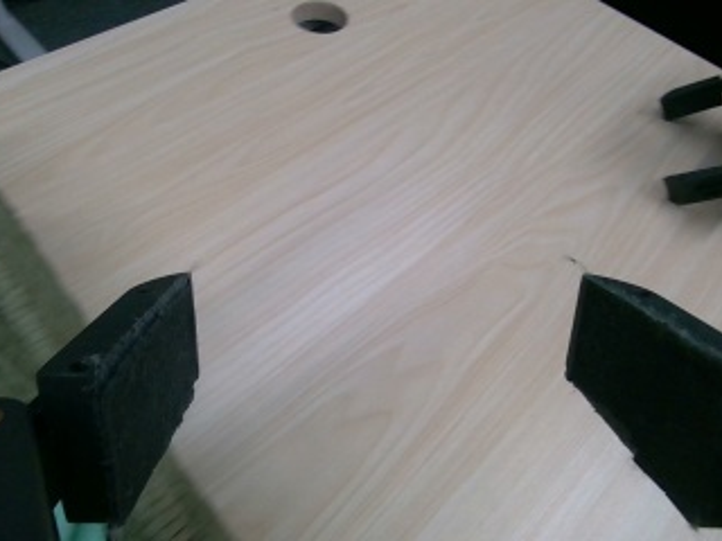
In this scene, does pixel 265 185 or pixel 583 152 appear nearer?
pixel 265 185

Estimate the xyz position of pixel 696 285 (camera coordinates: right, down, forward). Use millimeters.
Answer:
(216, 10, 324)

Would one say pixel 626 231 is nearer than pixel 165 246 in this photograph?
No

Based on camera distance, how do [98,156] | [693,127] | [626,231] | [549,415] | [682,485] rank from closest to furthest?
[682,485], [549,415], [98,156], [626,231], [693,127]

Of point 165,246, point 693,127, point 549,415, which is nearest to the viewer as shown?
point 549,415

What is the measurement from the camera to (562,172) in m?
0.362

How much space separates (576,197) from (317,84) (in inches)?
8.22

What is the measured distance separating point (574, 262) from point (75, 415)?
1.025ft

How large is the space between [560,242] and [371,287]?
0.439 ft

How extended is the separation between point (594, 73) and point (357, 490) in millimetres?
396

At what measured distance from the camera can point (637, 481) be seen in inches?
9.99

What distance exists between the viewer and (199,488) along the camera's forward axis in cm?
22.3

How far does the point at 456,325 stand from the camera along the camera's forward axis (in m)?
0.285

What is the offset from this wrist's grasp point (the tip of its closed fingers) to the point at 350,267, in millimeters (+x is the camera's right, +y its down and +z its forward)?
(-11, -10, 181)

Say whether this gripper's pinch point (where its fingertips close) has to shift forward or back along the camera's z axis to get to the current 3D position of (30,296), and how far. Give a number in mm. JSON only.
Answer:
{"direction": "forward", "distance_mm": 38}

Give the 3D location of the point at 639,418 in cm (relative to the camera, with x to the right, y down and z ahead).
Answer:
(4.4, 2.4, 8.0)

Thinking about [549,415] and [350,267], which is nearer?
[549,415]

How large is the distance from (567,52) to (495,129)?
13.4 centimetres

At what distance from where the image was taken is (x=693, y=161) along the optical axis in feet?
1.271

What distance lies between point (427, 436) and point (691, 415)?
19.1 centimetres

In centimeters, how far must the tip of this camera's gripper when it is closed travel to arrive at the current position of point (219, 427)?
16.1

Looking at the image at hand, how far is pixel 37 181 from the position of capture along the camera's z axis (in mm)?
298

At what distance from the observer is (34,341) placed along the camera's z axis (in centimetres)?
12.9

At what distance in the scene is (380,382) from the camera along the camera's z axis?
0.261 m

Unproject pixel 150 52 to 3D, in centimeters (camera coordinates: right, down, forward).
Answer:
(-16.4, -16.9, 37.2)

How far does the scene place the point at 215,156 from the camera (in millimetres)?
326

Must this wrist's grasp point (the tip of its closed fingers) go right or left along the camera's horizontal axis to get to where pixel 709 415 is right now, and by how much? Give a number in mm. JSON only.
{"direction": "right", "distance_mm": 42}
